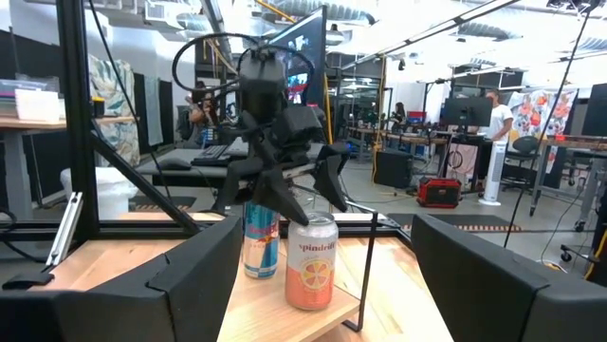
Operator: In the direction the gripper is pointing, how far off is the orange can seen at column 313, row 238? Use a full sentence.
Robot: Measured along the approach axis, the fingertips are short of the orange can seen at column 313, row 238 by 237 mm.
Operator: wrist view, fingers at the orange can seen at column 313, row 238, up or down? Use a full sentence.
Robot: To face the orange can seen at column 313, row 238 head-on, the arm should shift in its camera frame down.
